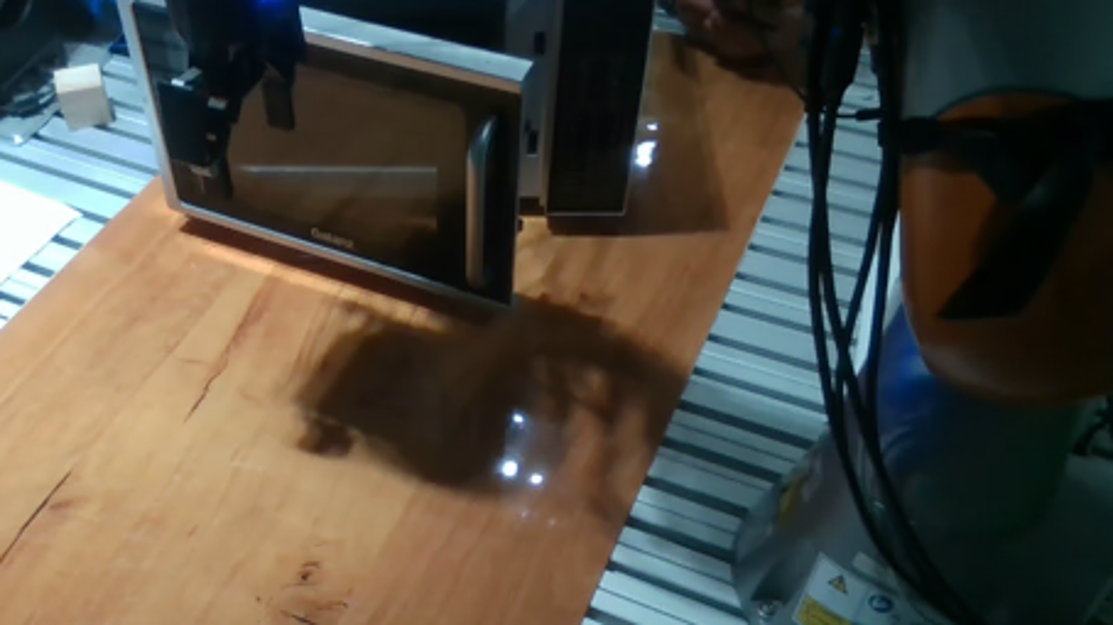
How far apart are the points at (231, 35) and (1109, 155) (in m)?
0.49
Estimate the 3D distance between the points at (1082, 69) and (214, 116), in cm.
50.9
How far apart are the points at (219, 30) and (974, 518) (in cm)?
54.4
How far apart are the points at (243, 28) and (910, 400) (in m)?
0.45
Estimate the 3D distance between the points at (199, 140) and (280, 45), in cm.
13.5
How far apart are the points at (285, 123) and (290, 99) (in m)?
0.02
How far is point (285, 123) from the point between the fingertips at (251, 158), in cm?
4.4
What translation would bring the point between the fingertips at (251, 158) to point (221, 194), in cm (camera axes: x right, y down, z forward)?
-1.7, 3.3, -3.2
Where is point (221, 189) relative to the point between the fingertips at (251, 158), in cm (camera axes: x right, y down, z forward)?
-1.6, 3.0, -3.6
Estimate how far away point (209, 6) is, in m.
0.70
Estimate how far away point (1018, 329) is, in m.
0.49
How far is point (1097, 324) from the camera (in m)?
0.48
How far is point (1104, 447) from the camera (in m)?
0.52
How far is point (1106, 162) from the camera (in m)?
0.46
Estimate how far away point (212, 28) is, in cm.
71.6
